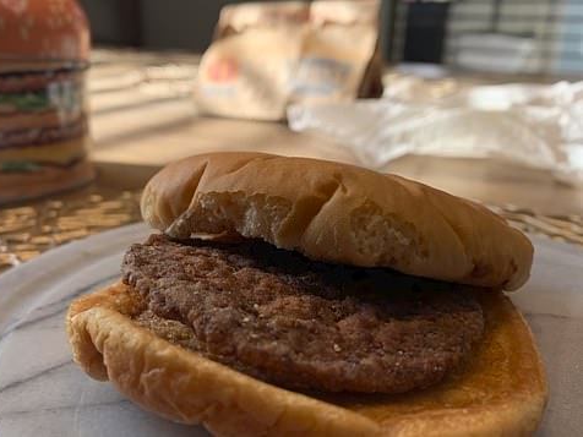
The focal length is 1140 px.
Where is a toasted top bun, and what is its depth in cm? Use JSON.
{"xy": [339, 218], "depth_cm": 28.2}
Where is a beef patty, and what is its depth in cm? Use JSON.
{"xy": [301, 316], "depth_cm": 27.7}
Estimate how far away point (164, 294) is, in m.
0.28
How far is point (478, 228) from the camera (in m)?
0.30
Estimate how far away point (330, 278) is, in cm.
29.9
